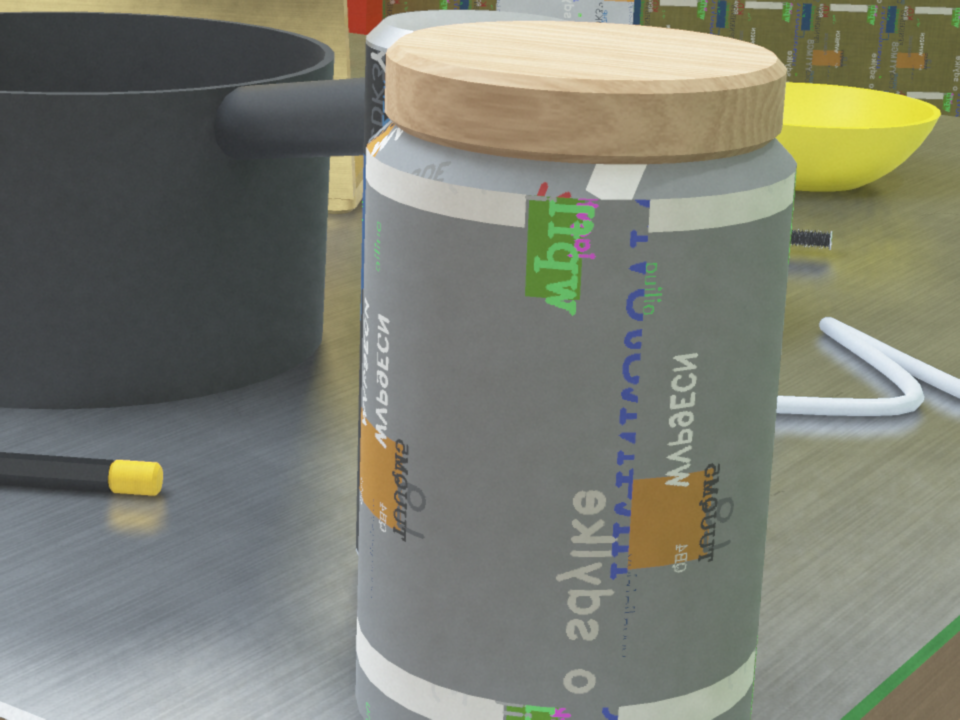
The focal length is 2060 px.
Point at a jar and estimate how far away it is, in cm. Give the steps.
Pixel: (569, 372)
Opposite edges: (362, 368), (778, 376)
Apparent size = √((778 − 362)² + (376 − 368)²) = 416 px
Real size ≈ 8.0 cm
Distance = focal length × real size / apparent size = 2060 × 8.0 / 416 = 39.6 cm
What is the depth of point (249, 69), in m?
0.730
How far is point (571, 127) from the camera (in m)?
0.358
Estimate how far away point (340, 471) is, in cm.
57.3
